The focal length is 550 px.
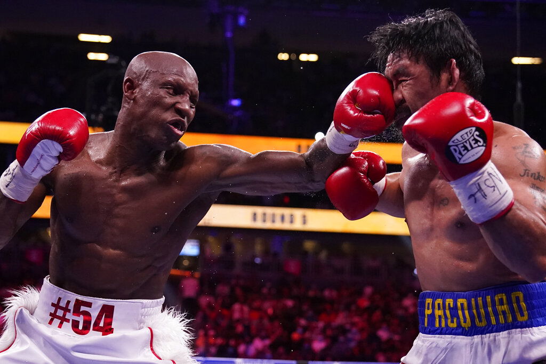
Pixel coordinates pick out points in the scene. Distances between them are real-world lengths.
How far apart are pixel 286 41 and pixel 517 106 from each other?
479 cm

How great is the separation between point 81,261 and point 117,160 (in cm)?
44

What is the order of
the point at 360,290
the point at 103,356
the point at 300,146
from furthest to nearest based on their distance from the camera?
1. the point at 360,290
2. the point at 300,146
3. the point at 103,356

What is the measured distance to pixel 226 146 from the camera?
236 cm

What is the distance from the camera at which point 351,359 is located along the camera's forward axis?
30.1ft

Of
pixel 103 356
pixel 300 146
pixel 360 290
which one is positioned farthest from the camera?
pixel 360 290

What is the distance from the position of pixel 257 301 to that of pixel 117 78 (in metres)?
4.49

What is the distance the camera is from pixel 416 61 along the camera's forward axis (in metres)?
1.97

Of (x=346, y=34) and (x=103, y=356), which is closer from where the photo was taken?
(x=103, y=356)

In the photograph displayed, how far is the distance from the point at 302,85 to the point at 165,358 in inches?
312

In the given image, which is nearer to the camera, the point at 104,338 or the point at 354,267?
the point at 104,338

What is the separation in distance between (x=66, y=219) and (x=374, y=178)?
49.8 inches

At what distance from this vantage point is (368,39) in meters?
2.36

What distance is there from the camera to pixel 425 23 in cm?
203

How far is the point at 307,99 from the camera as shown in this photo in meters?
9.55

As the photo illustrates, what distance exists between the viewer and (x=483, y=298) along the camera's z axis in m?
1.64

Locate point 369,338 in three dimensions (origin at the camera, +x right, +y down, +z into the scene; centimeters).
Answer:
(166, 270, 941)

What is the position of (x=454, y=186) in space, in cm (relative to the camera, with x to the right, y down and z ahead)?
(50, 1, 150)

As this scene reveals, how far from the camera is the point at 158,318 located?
2.17m

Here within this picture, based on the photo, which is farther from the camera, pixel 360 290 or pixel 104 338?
pixel 360 290

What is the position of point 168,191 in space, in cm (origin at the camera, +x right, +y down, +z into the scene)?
(-43, 4, 225)

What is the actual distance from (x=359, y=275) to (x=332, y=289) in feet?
2.05

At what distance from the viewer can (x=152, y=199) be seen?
223cm
